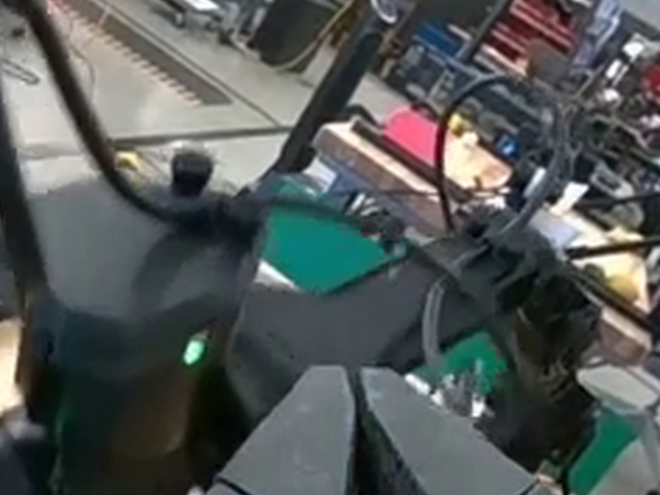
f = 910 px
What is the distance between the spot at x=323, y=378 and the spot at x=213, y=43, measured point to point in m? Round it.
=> Roughly 5.4 metres
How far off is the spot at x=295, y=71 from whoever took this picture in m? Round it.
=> Roughly 5.4 metres
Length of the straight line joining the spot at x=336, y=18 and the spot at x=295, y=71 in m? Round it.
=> Roughly 0.4 metres
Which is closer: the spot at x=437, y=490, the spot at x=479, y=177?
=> The spot at x=437, y=490
